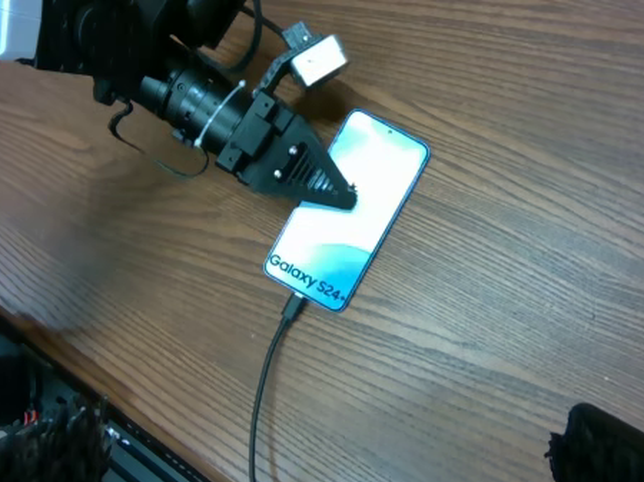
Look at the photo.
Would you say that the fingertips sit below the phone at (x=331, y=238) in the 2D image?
Yep.
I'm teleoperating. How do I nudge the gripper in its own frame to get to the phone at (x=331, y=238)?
1.0 cm to the left, then 7.9 cm down, then 29.3 cm forward.
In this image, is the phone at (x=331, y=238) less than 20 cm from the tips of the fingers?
Nope.
